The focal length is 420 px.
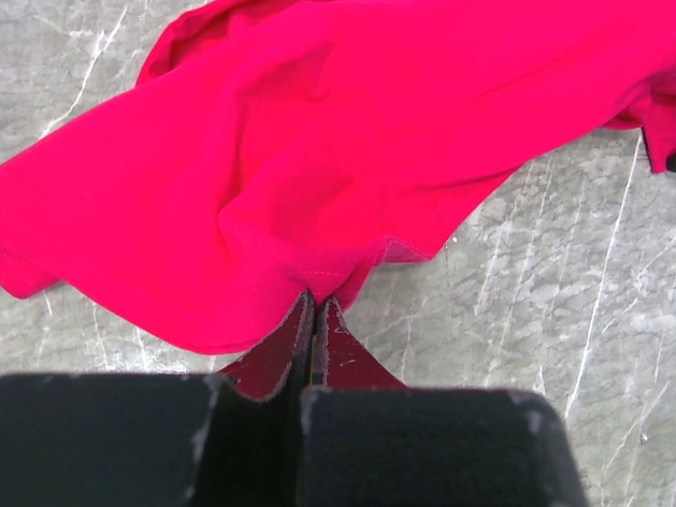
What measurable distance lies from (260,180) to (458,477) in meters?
0.252

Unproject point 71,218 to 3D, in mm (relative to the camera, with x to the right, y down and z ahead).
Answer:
(-156, -20, 243)

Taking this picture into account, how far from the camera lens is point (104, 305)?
256 mm

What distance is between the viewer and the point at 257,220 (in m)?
0.263

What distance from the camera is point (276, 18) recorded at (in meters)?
0.270

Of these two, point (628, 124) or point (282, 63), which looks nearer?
point (282, 63)

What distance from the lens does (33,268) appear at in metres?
0.248

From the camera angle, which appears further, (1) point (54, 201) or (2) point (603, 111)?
(2) point (603, 111)

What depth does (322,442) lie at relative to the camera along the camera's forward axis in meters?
0.031

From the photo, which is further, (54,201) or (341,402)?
(54,201)

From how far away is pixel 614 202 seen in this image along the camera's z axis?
353 mm

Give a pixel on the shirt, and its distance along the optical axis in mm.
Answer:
(350, 134), 289 mm

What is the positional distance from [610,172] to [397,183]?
19.8 centimetres

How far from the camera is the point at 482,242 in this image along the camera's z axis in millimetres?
324

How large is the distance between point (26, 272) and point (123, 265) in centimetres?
5.6

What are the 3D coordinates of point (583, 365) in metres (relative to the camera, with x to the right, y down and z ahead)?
(0.202, 0.093, 0.344)

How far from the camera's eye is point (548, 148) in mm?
317

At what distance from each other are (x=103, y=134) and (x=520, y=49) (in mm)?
280
